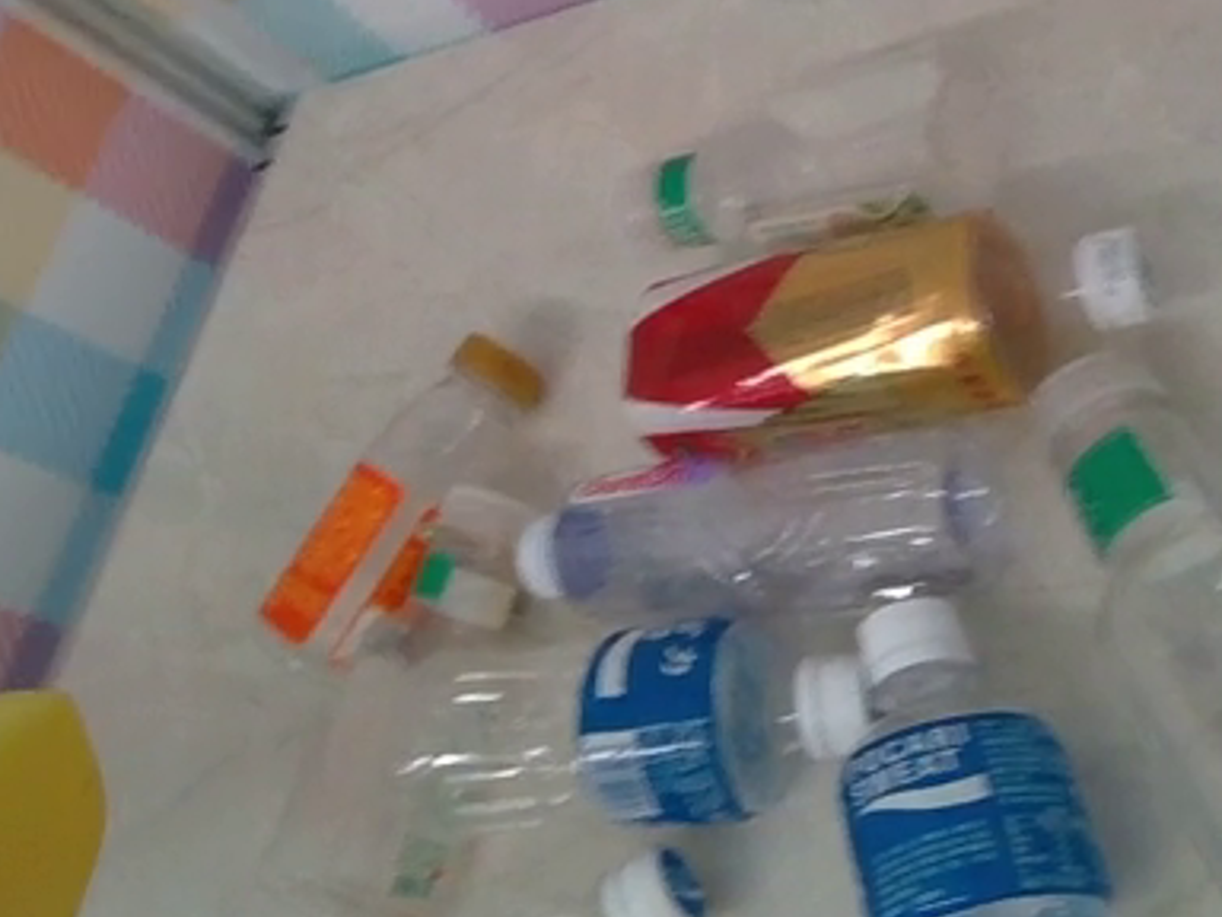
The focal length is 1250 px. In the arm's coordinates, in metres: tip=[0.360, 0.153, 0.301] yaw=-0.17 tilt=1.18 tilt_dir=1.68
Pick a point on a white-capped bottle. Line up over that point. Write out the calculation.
White-capped bottle: at (841, 526)
Spot straight below the gripper: right of the image
Gap right in the image ~ -0.113 m
Gap up in the image ~ 0.144 m
Image right, in the arm's axes = (cos(yaw), sin(yaw)) = (cos(-0.17), sin(-0.17)) = (0.986, -0.169)
Image up, in the arm's axes = (-sin(yaw), cos(yaw)) = (0.169, 0.986)
Move = gap right * image right + gap up * image up = -0.113 * (0.986, -0.169) + 0.144 * (0.169, 0.986) = (-0.087, 0.161) m
New position = tip + move = (0.360, 0.153) + (-0.087, 0.161) = (0.273, 0.314) m
Distance to move = sqrt((-0.087)**2 + 0.161**2) = 0.183 m
Lined up already (within 0.02 m)? 0.183 >= 0.02, so no
